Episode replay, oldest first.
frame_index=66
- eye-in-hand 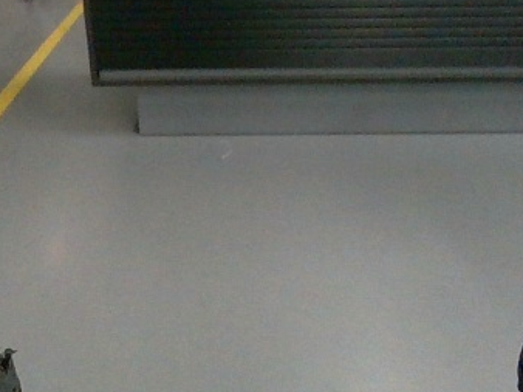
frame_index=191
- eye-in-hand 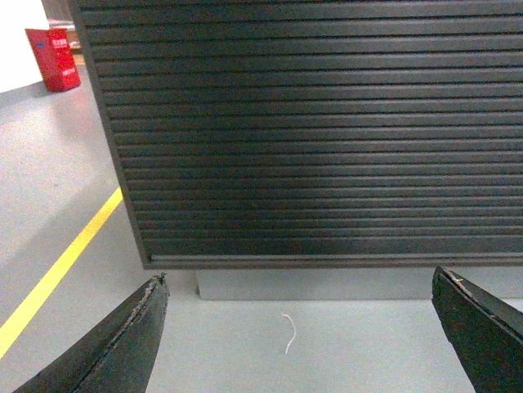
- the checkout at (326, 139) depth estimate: 1.8 feet.
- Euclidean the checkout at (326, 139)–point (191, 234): 1.0 feet.
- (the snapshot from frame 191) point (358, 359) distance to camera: 2.2 feet.
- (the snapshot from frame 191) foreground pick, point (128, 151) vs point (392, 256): Point (128, 151).
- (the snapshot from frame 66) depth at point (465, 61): 4.5 feet.
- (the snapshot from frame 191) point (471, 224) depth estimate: 2.0 feet.
